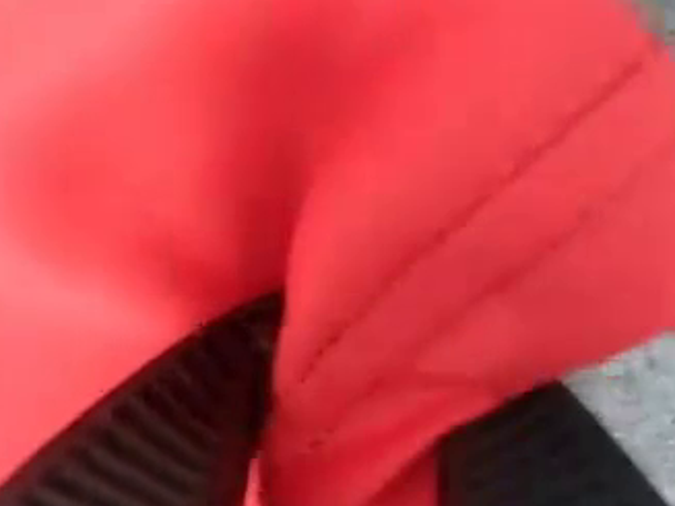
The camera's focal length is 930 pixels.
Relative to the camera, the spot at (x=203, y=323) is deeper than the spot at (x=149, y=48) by 2.4 centimetres.
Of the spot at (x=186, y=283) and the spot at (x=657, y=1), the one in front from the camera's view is the spot at (x=657, y=1).
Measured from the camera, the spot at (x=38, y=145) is 10.3 centimetres away.
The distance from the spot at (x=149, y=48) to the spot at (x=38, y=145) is 1.8 centimetres.
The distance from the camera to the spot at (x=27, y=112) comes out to 10.1 centimetres.
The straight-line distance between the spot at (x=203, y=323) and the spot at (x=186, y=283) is 0.6 centimetres.
